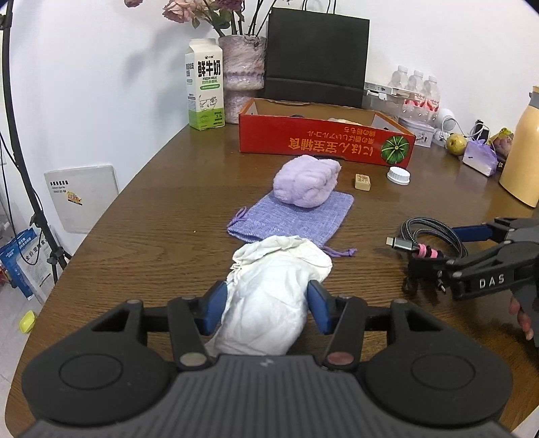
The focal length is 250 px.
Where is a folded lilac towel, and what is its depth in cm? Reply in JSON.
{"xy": [307, 180], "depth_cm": 25.8}
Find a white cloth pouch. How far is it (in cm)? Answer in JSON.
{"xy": [270, 296], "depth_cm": 13.1}
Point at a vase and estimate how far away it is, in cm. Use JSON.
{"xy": [241, 74], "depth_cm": 52.5}
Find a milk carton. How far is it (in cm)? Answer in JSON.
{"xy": [204, 89], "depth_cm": 51.2}
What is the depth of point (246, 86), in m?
0.54
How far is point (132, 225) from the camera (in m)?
0.25
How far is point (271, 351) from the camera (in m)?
0.12
